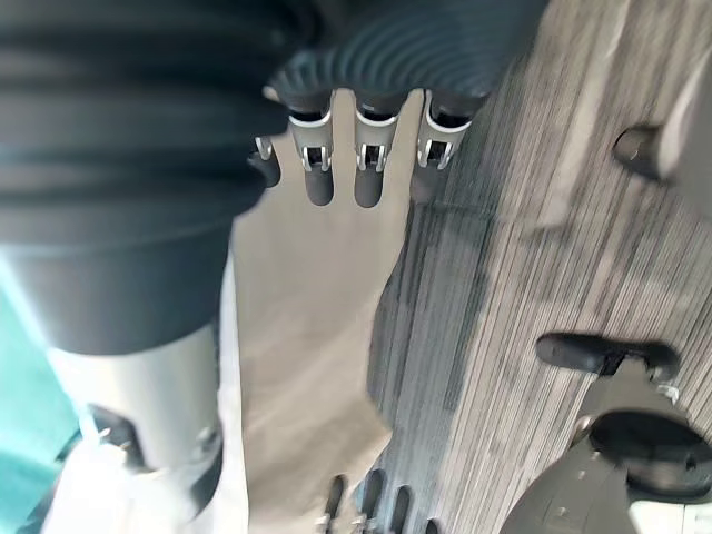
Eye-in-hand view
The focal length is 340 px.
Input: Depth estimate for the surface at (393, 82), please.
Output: About 6.9 cm from the camera.
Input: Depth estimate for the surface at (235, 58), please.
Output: About 4.8 cm from the camera.
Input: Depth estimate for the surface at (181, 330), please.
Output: About 6.1 cm from the camera.
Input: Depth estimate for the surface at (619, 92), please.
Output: About 44.6 cm from the camera.
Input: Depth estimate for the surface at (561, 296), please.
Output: About 54.3 cm from the camera.
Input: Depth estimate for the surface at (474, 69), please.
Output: About 6.9 cm from the camera.
